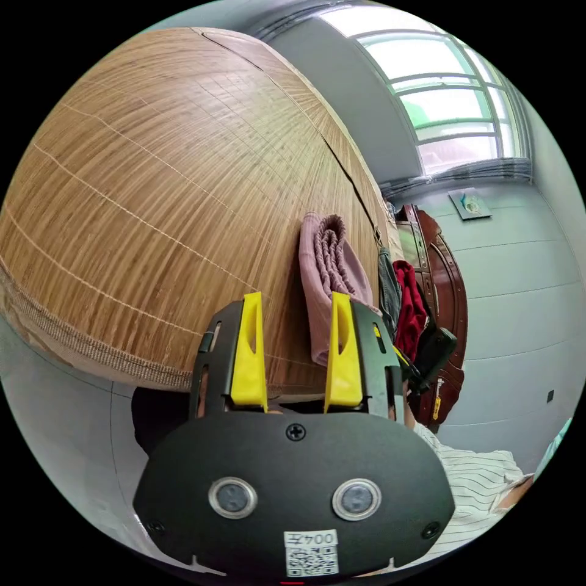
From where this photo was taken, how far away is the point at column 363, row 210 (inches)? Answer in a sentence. Its depth is about 29.8 inches.
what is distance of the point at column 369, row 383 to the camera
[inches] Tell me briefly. Approximately 2.6 inches.
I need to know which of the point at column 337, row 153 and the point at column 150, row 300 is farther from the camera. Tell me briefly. the point at column 337, row 153
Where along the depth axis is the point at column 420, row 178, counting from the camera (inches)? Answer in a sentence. The camera is 64.6 inches from the point at column 420, row 178.
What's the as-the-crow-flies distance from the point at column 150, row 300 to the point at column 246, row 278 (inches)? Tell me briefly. About 4.4 inches apart.
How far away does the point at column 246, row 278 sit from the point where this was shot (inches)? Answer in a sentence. The point at column 246, row 278 sits about 8.1 inches away.
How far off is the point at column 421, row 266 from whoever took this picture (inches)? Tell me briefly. Maybe 57.5 inches.
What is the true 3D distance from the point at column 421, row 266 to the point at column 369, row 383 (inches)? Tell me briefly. roughly 75.4 inches
